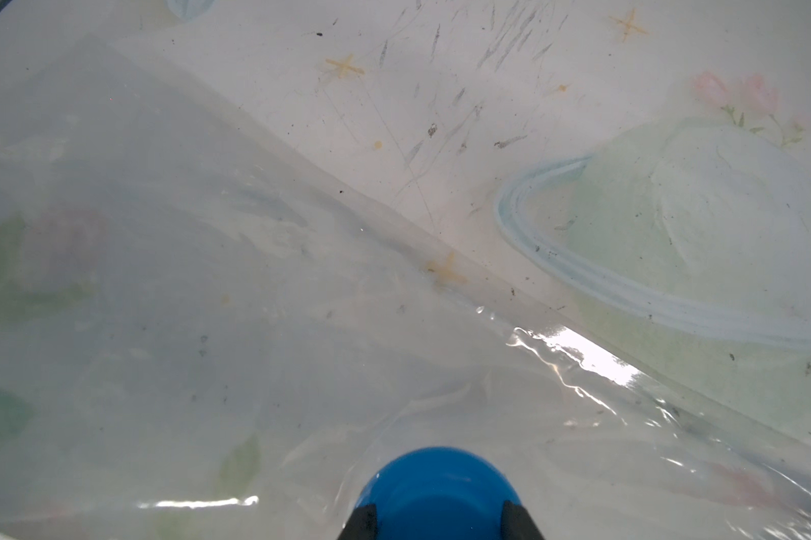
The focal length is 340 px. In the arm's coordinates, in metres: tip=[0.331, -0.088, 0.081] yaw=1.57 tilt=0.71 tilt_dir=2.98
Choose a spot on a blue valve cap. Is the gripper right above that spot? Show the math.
Blue valve cap: pixel (439, 488)
Spot straight below the gripper: (438, 507)
Error right in the picture ≈ -0.002 m
Error up in the picture ≈ 0.008 m
Picture right, in the arm's axes = (cos(yaw), sin(yaw)) = (cos(1.57), sin(1.57)) = (0.001, 1.000)
Picture up, in the arm's axes = (-sin(yaw), cos(yaw)) = (-1.000, 0.001)
Move = error right × picture right + error up × picture up = -0.002 × (0.001, 1.000) + 0.008 × (-1.000, 0.001) = (-0.008, -0.002) m
Goal = tip + move = (0.331, -0.088) + (-0.008, -0.002) = (0.323, -0.090) m
Length of the move = √((-0.008)² + (-0.002)²) = 0.008 m
Lined up (within 0.02 m)? 0.008 < 0.02, so yes
